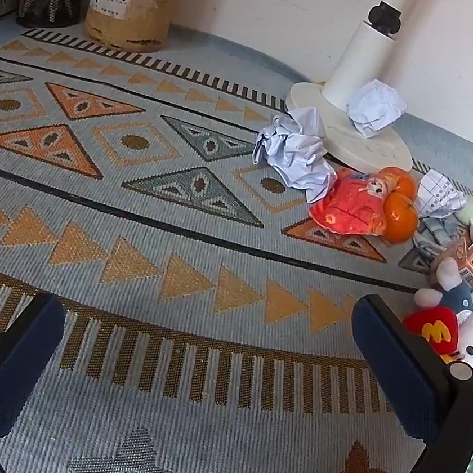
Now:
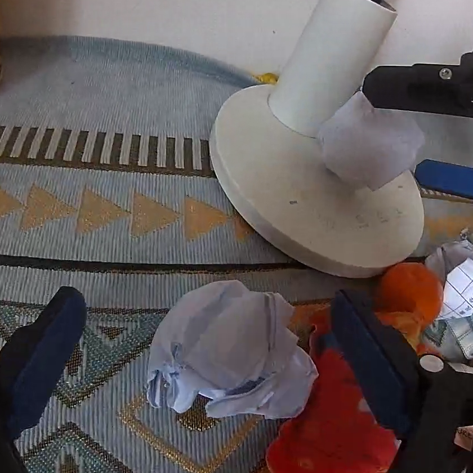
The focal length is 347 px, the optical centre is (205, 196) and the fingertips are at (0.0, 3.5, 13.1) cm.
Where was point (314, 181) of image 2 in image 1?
[344, 127]
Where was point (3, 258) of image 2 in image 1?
[175, 105]
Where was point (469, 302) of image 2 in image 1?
[436, 197]
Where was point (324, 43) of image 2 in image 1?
[353, 59]
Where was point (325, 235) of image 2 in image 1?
[348, 147]
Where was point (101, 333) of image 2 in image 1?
[226, 142]
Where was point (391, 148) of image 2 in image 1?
[386, 108]
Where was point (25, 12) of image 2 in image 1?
[186, 11]
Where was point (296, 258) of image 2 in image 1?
[330, 151]
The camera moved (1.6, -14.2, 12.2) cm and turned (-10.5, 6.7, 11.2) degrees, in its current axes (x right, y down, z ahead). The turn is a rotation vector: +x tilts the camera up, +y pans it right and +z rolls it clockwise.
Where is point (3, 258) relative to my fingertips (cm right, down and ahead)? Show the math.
In image 1: (175, 105)
Lens distortion: significant, but it mostly cancels in the depth
With the camera's turn undone = (175, 105) rotated by (10.5, -6.7, -11.2) degrees = (105, 43)
Parallax in y = 43 - 258 = -215 px
Pixels from centre = 43 - 196 = -153 px
Depth = (focal length · move down - pixels from centre · move ahead) / parallax = (347 · (-14.2) - (-153) · 12.2) / (-215) = (-4927.4 - (-1866.6)) / (-215) = -3060.8 / (-215) = 14.2 cm
Right of the camera ≈ -9.5 cm
Down from the camera ≈ 2.9 cm
From the fingertips = (right, down, depth) - fingertips = (-9.5, 2.9, 14.2) - (0.0, 3.5, 13.1) = (-9.5, -0.6, 1.1) cm
Between the fingers? no
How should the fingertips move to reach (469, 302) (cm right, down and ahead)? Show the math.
In image 1: (436, 197)
Lens distortion: too large to triangulate
Estimated depth ≈ 14.7 cm
Right of the camera ≈ 15.0 cm
Down from the camera ≈ 6.0 cm
From the fingertips = (right, down, depth) - fingertips = (15.0, 6.0, 14.7) - (0.0, 3.5, 13.1) = (15.0, 2.5, 1.6) cm
Between the fingers? no
